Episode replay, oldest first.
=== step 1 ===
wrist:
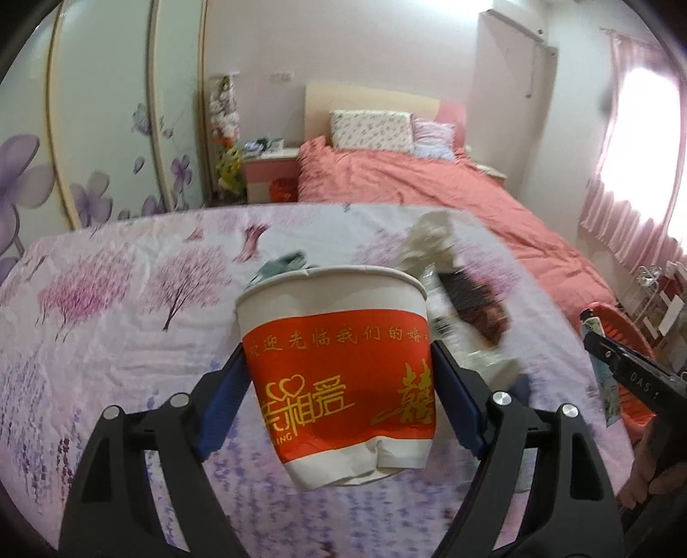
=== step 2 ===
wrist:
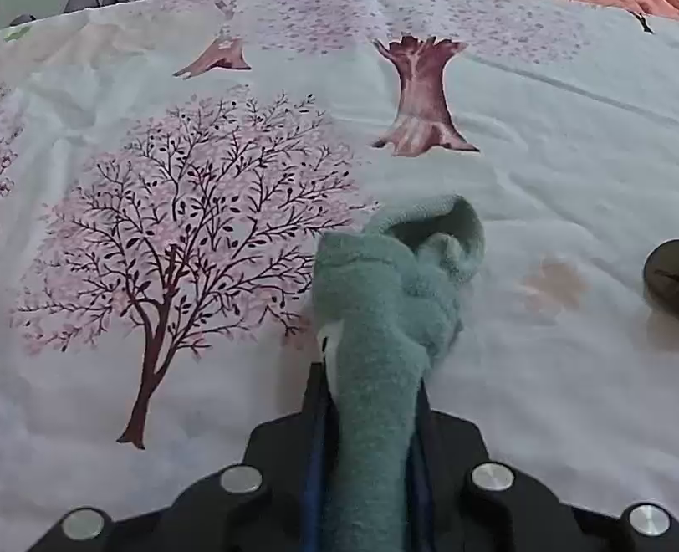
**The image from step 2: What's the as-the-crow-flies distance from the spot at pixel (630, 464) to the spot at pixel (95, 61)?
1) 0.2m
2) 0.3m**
2)

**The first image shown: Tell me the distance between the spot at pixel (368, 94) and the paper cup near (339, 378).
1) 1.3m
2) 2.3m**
2)

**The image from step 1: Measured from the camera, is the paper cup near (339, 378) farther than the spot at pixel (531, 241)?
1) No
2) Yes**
1)

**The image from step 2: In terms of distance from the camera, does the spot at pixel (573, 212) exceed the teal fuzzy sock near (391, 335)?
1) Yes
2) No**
1)

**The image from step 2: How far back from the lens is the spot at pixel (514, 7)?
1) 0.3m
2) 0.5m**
1)

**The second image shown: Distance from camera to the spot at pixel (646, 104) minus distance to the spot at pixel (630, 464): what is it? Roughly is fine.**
0.1m.

